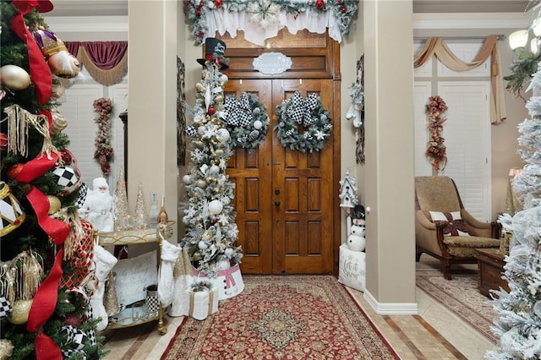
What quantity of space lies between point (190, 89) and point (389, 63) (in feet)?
7.63

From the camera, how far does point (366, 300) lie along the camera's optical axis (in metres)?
2.90

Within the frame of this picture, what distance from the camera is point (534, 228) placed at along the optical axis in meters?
1.26

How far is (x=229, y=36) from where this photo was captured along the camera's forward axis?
382cm

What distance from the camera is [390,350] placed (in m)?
2.03

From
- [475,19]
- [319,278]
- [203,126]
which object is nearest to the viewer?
[203,126]

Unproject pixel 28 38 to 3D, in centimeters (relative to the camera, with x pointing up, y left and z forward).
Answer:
(51, 87, 104)

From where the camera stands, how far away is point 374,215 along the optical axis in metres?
2.74

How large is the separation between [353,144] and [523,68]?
5.71ft

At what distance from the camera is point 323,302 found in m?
2.87

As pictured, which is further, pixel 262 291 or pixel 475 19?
pixel 475 19

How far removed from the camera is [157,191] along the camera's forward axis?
2.72 meters

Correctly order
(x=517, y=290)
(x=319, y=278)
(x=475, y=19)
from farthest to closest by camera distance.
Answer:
(x=475, y=19) > (x=319, y=278) > (x=517, y=290)

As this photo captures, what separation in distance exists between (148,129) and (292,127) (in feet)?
5.58

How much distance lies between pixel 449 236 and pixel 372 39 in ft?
8.61

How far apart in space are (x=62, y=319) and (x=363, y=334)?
202cm

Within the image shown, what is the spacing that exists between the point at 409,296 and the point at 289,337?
120cm

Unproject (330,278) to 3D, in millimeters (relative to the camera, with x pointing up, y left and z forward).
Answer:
(-1221, -750, 3584)

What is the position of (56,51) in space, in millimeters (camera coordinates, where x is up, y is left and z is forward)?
(513, 853, 1150)

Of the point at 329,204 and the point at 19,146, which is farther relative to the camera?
the point at 329,204

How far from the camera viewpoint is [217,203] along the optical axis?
113 inches

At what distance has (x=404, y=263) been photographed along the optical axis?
2639 millimetres

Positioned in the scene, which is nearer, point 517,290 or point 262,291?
point 517,290
